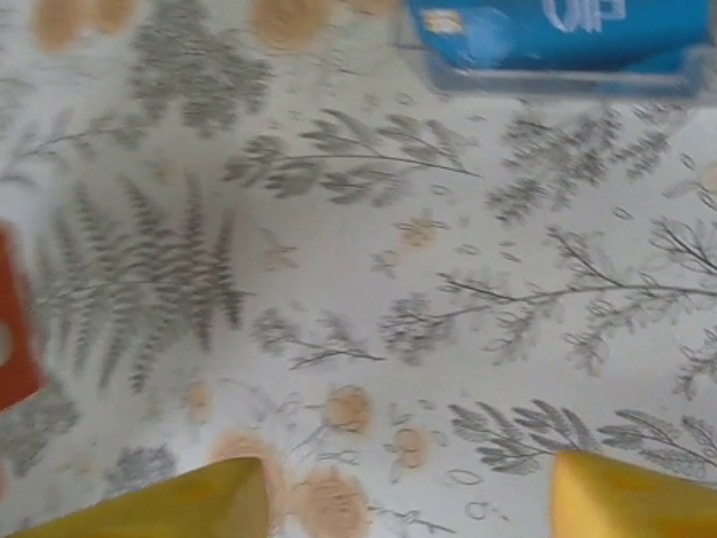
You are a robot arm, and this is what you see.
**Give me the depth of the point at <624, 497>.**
approx. 74 millimetres

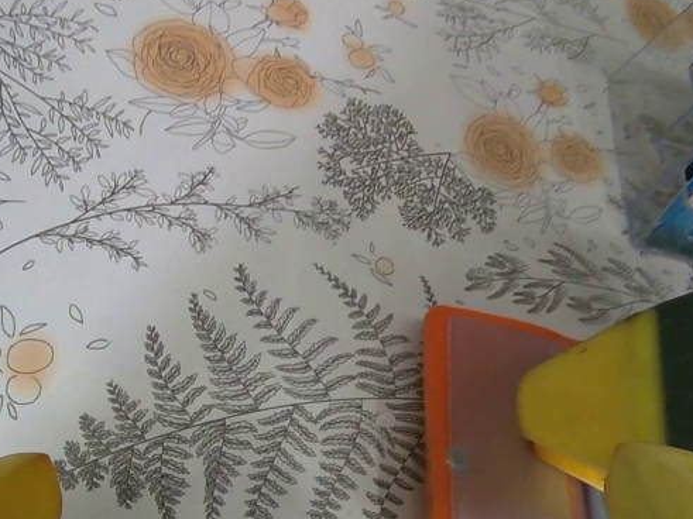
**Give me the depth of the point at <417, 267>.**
approx. 220 millimetres

